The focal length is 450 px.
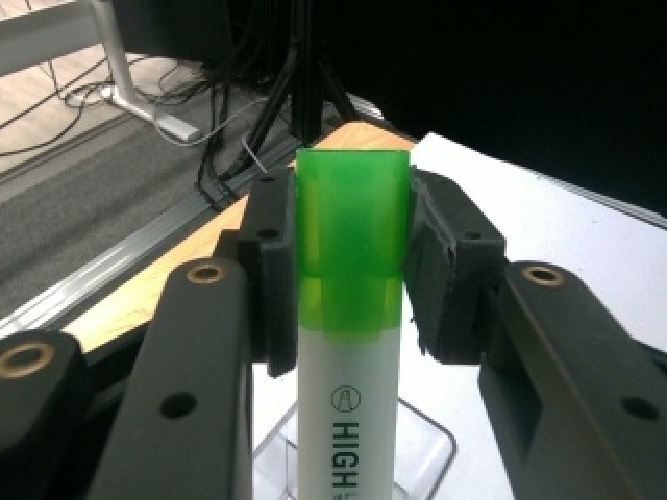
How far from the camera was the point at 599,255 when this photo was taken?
397mm

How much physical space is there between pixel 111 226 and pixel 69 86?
2.998 feet

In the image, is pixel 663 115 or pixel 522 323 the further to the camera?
pixel 663 115

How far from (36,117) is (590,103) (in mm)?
1807

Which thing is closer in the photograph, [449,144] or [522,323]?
[522,323]

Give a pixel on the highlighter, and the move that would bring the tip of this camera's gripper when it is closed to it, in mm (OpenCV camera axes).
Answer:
(351, 313), offset (3, 19, -1)

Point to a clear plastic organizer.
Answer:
(417,442)

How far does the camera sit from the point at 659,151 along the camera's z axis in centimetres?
102.3

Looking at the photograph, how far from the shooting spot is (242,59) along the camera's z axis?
5.845ft

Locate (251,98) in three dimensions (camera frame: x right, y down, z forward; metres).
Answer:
(-0.340, -0.623, 1.852)

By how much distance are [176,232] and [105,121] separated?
68.3cm

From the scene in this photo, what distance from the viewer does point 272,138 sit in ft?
5.528

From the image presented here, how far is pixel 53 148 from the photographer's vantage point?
4.970 ft

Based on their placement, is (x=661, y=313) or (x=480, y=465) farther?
(x=661, y=313)

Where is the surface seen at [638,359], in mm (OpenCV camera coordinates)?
(41, 15, 62)

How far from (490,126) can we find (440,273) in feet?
4.115

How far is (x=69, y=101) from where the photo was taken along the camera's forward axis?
1741mm

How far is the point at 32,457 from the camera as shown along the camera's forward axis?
0.050 metres

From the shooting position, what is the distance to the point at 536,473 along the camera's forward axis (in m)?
0.065
